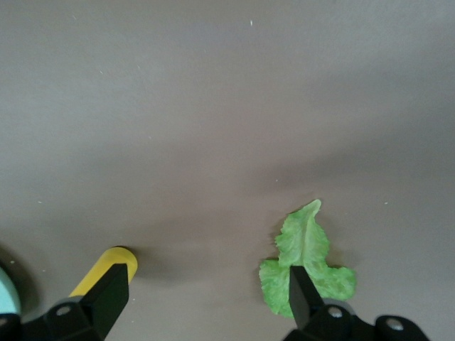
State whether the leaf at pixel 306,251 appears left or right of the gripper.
right

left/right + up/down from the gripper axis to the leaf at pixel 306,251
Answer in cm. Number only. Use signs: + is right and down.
(10.2, 5.2)

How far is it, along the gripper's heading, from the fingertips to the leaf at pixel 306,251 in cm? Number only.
15.1

